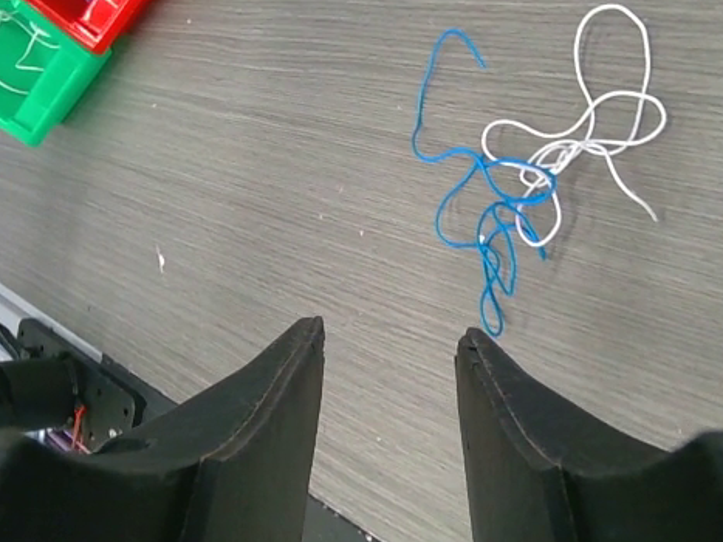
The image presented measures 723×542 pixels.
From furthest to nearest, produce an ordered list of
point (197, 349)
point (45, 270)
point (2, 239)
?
point (2, 239) > point (45, 270) > point (197, 349)

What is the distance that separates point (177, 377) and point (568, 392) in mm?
305

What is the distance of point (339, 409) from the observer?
0.38 metres

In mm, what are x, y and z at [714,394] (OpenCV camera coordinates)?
(156, 54, 257)

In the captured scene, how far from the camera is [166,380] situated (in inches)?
19.10

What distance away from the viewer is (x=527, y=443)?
76 millimetres

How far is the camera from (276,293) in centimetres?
41.6

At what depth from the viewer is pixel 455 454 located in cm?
33.4

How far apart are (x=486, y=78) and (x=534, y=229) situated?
0.09 m

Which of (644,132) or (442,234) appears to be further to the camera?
(442,234)

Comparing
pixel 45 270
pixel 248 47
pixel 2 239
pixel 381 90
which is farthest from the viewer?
pixel 2 239

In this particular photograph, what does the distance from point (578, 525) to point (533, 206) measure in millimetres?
270

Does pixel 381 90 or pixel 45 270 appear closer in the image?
pixel 381 90

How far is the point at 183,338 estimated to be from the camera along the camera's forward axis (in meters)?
0.47

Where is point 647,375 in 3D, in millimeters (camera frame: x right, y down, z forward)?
(133, 49, 274)

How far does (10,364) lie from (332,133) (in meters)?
0.34

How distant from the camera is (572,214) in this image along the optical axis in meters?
0.30

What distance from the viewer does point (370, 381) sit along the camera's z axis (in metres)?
0.37

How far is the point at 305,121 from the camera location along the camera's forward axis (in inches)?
15.82

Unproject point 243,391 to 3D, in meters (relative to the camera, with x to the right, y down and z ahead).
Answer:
(-0.019, 0.020, 0.101)

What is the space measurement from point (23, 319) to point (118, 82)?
25.0cm

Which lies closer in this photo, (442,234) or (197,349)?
(442,234)

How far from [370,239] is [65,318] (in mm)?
352
